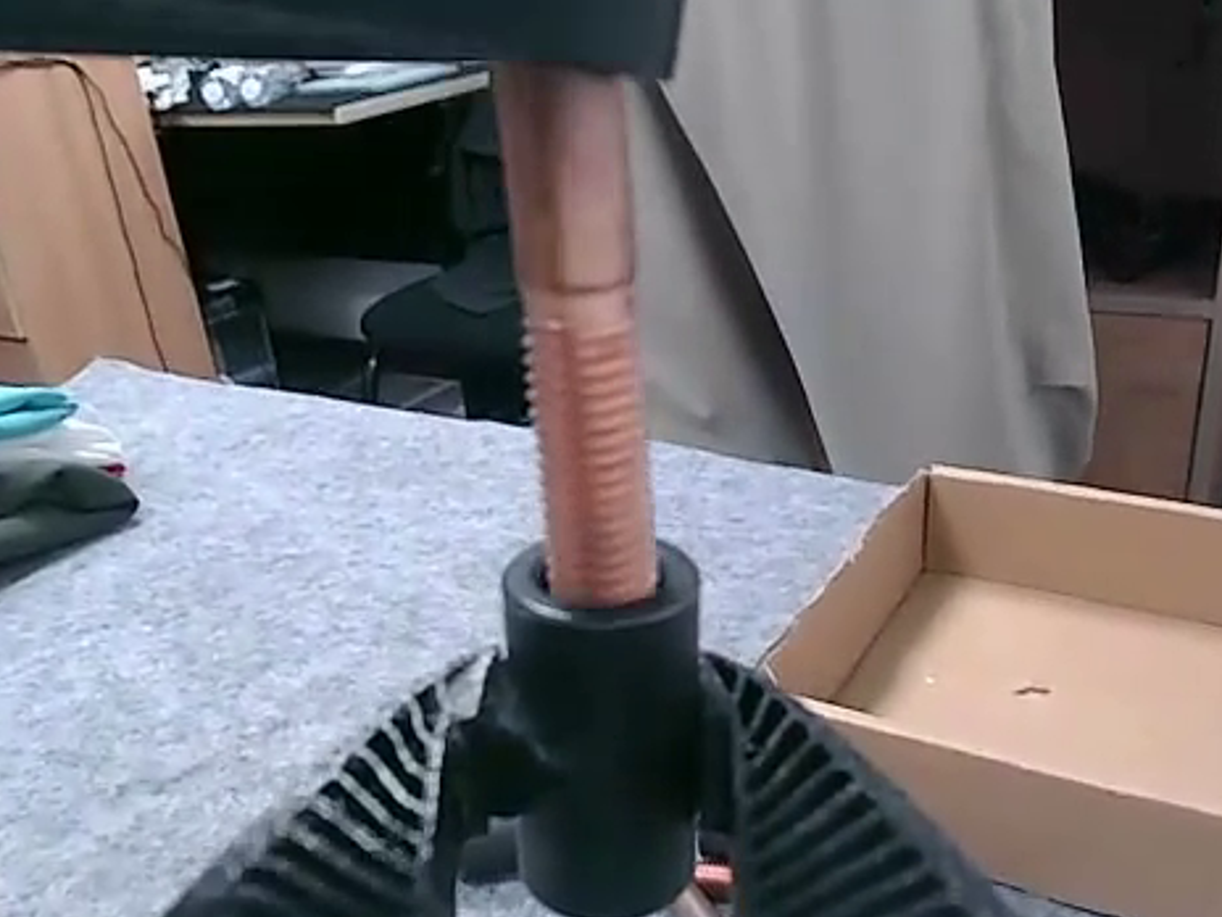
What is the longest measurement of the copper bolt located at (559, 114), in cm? 4.8 cm
